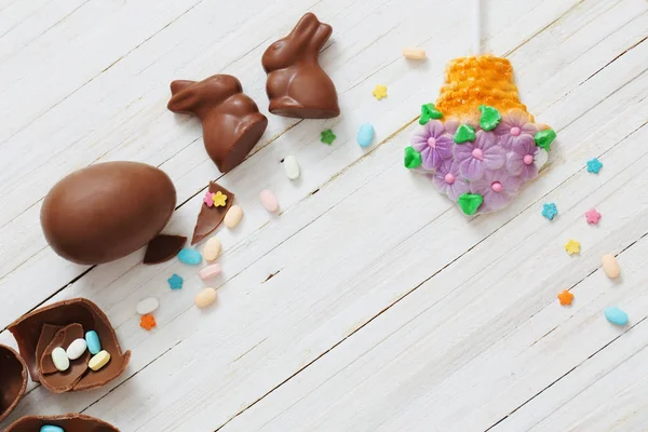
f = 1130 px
viewer distance to the purple icing flower at (496, 189): 60.9 cm
the chocolate egg at (107, 211) grasp width: 5.0 cm
breadth of the chocolate shard at (64, 319): 5.2 cm
viewer distance to the decorated cookie: 60.7 cm
object width the purple icing flower at (496, 189): 2.7 cm
the decorated cookie width estimate: 8.5 cm
the small chocolate bunny at (300, 73) physical width: 3.2 cm
the chocolate egg at (107, 211) distance to camera: 58.1 cm
